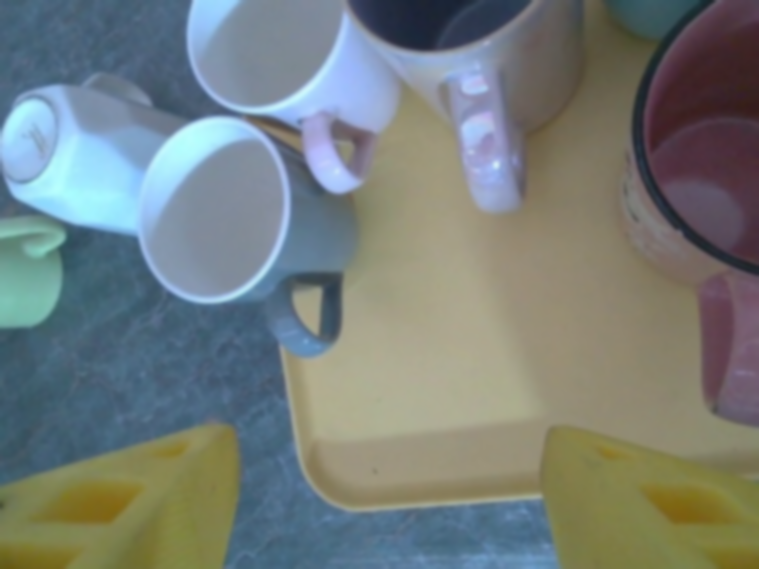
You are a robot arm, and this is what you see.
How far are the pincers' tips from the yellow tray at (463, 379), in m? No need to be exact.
Around 0.19 m
